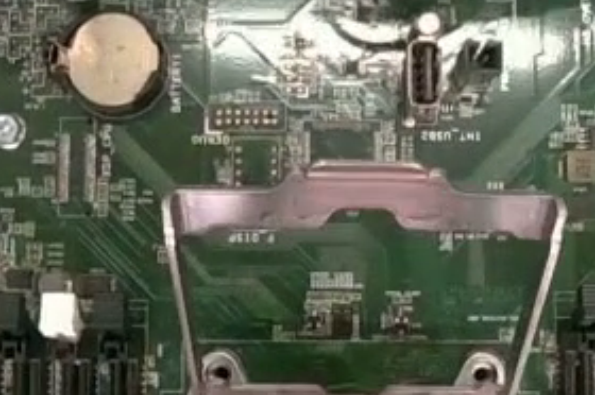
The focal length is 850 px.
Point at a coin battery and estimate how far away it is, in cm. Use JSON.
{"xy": [117, 58], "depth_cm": 17.8}
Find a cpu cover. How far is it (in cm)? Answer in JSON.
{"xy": [364, 190], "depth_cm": 12.3}
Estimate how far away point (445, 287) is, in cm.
18.0
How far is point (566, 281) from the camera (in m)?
0.18
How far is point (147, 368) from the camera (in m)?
0.18
